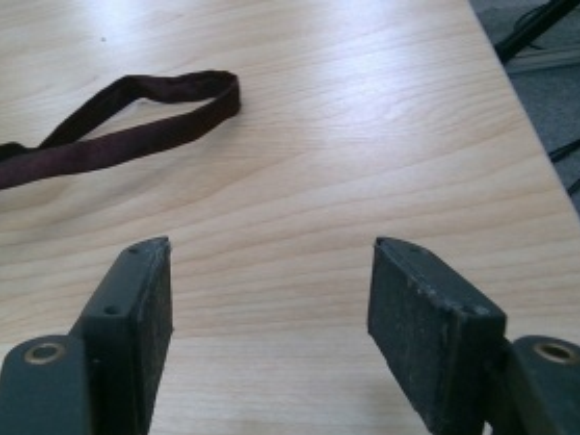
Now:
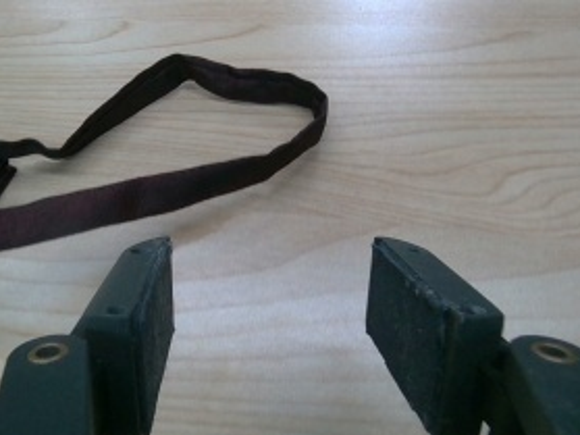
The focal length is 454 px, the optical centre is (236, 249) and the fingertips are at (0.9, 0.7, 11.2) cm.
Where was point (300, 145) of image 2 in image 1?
[220, 111]
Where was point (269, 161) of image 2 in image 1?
[194, 123]
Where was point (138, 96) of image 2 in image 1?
[100, 110]
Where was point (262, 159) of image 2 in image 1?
[186, 118]
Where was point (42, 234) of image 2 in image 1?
[11, 180]
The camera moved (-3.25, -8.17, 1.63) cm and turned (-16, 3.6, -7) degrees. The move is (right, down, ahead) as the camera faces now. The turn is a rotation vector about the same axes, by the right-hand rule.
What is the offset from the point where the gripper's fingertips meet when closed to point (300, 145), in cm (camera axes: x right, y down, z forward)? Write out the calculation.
Match in image 1: (220, 111)
Lens distortion: small
With the camera's turn undone = (220, 111) rotated by (16, -3.6, 7) degrees = (215, -48)
Disparity in y = -48 − 145 = -193 px
Pixels from centre = -48 − 249 = -297 px
Depth = (focal length × move down − pixels from centre × move ahead) / disparity = (454 × (-8.17) − (-297) × 1.63) / (-193) = (-3709.18 − (-484.11)) / (-193) = -3225.07 / (-193) = 16.7 cm
Right of the camera = (x − centre x) × depth / focal length = (300 − 236) × 16.7 / 454 = 2.4 cm
Down from the camera = (y − centre y) × depth / focal length = (145 − 249) × 16.7 / 454 = -3.8 cm
Offset = (right, down, depth) − fingertips = (2.4, -3.8, 16.7) − (0.9, 0.7, 11.2) = (1.5, -4.5, 5.5) cm
Would the fingertips close on that exact spot? no
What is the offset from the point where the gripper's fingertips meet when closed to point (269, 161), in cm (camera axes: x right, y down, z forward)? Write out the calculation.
Match in image 1: (194, 123)
Lens distortion: small
With the camera's turn undone = (194, 123) rotated by (16, -3.6, 7) degrees = (184, -38)
Disparity in y = -38 − 161 = -199 px
Pixels from centre = -38 − 249 = -287 px
Depth = (focal length × move down − pixels from centre × move ahead) / disparity = (454 × (-8.17) − (-287) × 1.63) / (-199) = (-3709.18 − (-467.81)) / (-199) = -3241.37 / (-199) = 16.3 cm
Right of the camera = (x − centre x) × depth / focal length = (269 − 236) × 16.3 / 454 = 1.2 cm
Down from the camera = (y − centre y) × depth / focal length = (161 − 249) × 16.3 / 454 = -3.2 cm
Offset = (right, down, depth) − fingertips = (1.2, -3.2, 16.3) − (0.9, 0.7, 11.2) = (0.3, -3.9, 5.1) cm
Would the fingertips close on that exact spot? no
